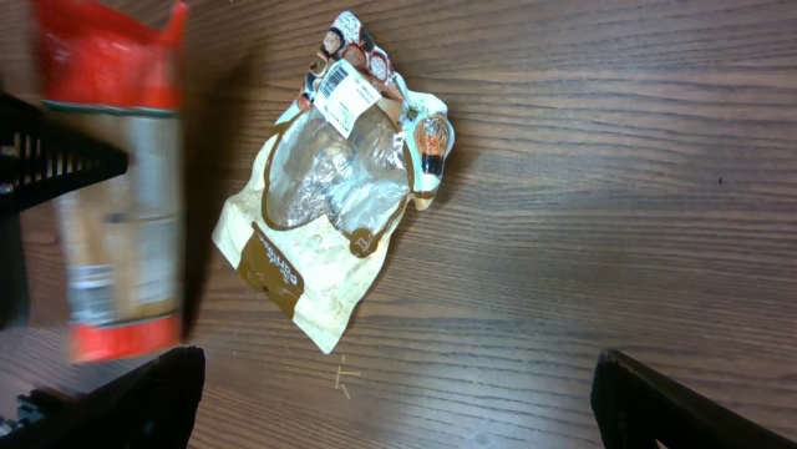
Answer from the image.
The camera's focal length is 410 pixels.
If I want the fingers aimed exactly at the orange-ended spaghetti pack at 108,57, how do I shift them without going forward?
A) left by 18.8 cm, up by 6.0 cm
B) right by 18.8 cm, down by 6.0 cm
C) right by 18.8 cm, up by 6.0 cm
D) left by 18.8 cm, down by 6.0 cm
A
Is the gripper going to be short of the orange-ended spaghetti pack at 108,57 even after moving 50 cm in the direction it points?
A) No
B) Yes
A
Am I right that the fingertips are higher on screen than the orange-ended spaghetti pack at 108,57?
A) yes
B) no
B
